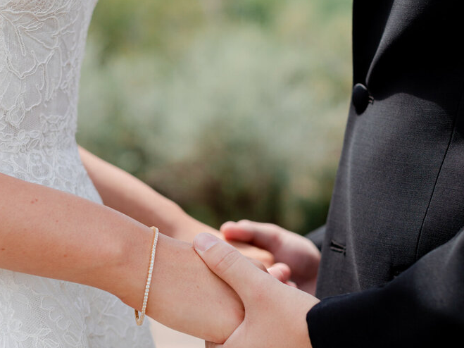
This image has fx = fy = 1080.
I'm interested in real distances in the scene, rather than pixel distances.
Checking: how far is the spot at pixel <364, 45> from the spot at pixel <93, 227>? Roughly 21.3 cm.
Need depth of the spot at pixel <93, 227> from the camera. Roughly 64.0 cm.
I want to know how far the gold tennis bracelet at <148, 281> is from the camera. Roughly 65.0 cm.
